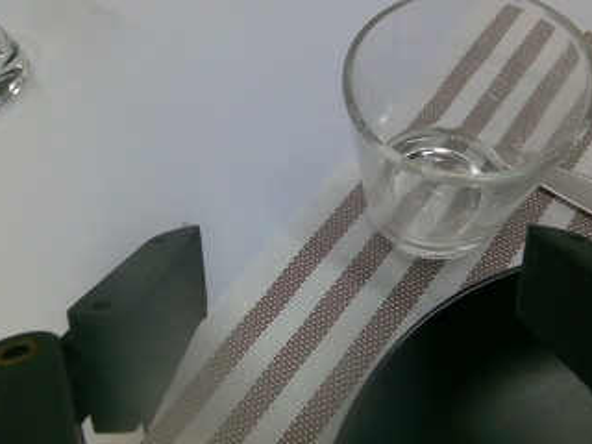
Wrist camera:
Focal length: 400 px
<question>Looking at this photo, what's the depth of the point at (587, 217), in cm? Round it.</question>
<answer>~17cm.</answer>
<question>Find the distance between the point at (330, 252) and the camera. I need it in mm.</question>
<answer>~191mm.</answer>
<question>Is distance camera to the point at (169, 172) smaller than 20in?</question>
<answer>Yes.</answer>
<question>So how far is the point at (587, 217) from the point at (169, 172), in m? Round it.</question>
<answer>~0.21m.</answer>
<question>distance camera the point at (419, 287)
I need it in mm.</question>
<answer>~176mm.</answer>
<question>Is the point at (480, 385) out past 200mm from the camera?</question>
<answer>No.</answer>
